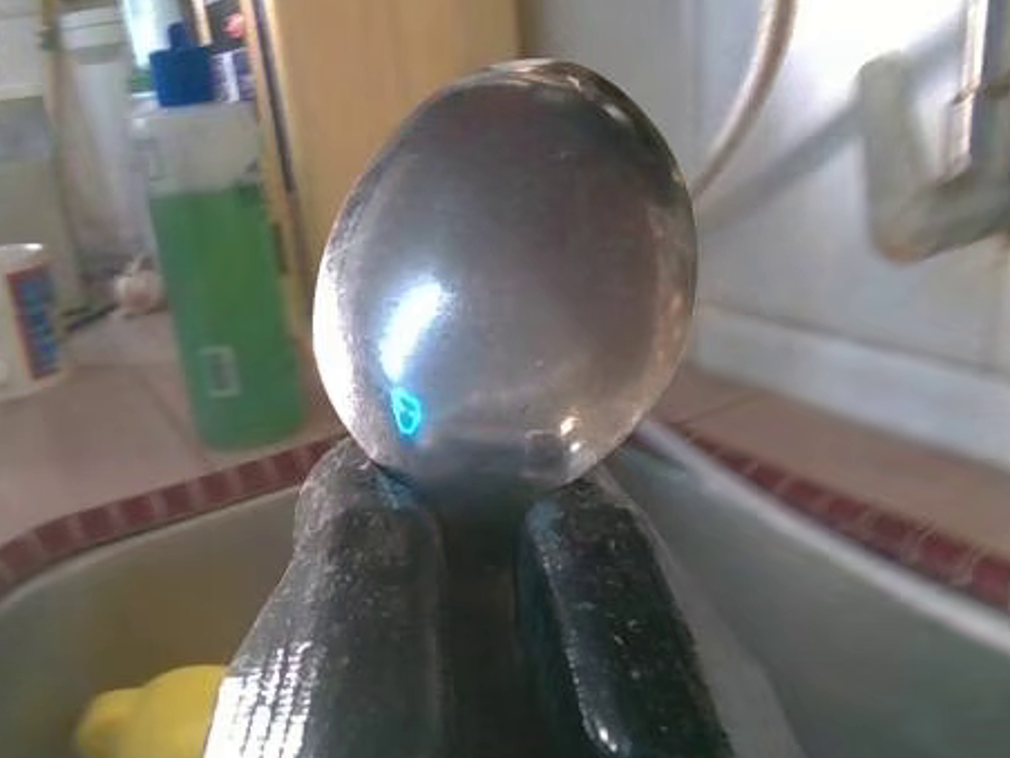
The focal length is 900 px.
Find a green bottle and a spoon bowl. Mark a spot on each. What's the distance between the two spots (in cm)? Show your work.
Green bottle: pixel (222, 269), depth ≈ 43.3 cm
Spoon bowl: pixel (503, 273), depth ≈ 7.9 cm
Offset in the image plane ≈ 11.0 cm
Depth offset = 43.3 - 7.9 = 35.4 cm
Total distance = √(offset in the image plane² + depth offset²) = √(11.0² + 35.4²) = 37.1 cm
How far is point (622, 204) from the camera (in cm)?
7.9
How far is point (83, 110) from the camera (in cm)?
83.6
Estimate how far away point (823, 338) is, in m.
0.416
